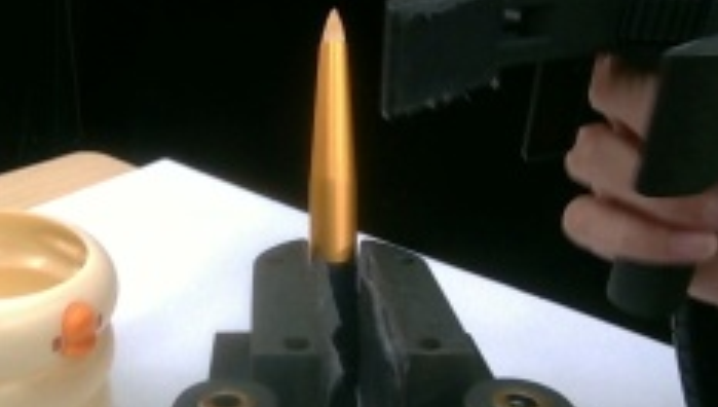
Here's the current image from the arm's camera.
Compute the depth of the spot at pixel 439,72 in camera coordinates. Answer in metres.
0.148 m
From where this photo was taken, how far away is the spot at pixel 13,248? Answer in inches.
11.5 in
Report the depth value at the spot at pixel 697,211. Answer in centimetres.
21.7 cm
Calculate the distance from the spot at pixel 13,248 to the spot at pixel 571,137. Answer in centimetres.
24.0 cm
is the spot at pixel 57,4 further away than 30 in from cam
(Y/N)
Y
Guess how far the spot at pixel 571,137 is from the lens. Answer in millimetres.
234 mm
